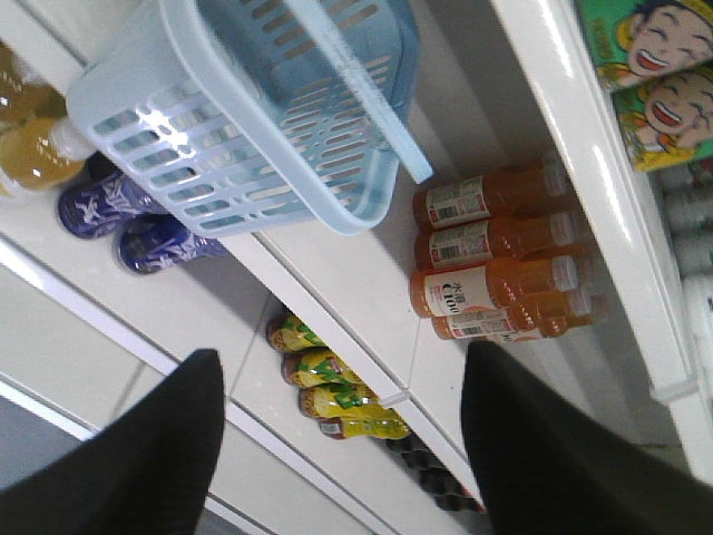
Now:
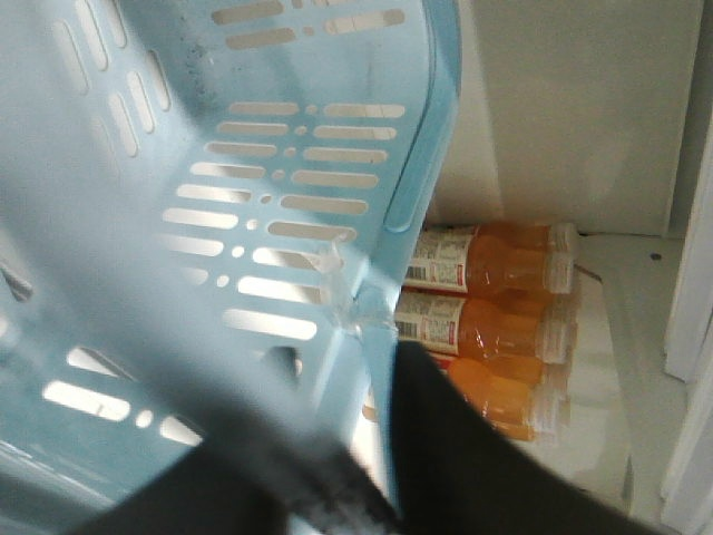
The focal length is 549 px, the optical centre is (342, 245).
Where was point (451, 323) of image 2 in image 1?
[482, 236]
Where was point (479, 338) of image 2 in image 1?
[506, 242]
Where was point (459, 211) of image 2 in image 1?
[473, 166]
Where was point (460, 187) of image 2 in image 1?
[467, 146]
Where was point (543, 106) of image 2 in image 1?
[504, 63]
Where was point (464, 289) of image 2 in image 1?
[487, 213]
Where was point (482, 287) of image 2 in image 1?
[500, 207]
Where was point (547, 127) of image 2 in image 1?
[513, 78]
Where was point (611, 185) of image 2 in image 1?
hidden
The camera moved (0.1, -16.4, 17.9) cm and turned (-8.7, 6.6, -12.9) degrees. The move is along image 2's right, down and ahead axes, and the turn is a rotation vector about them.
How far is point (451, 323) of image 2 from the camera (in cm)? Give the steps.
Match in image 1: (482, 236)
Lens distortion: small
With the camera's turn undone = (482, 236) rotated by (8.7, -6.6, 12.9) degrees = (426, 178)
Parallax in y = 178 - 323 = -145 px
Pixels from centre = 178 - 245 = -67 px
Depth = (focal length * move down - pixels from centre * move ahead) / parallax = (549 * (-16.4) - (-67) * 17.9) / (-145) = (-9003.6 - (-1199.3)) / (-145) = -7804.3 / (-145) = 53.8 cm
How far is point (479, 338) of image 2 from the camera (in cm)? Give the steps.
Match in image 1: (506, 242)
Lens distortion: small
With the camera's turn undone = (506, 242) rotated by (8.7, -6.6, 12.9) degrees = (446, 189)
Parallax in y = 189 - 338 = -149 px
Pixels from centre = 189 - 245 = -56 px
Depth = (focal length * move down - pixels from centre * move ahead) / parallax = (549 * (-16.4) - (-56) * 17.9) / (-149) = (-9003.6 - (-1002.4)) / (-149) = -8001.2 / (-149) = 53.7 cm
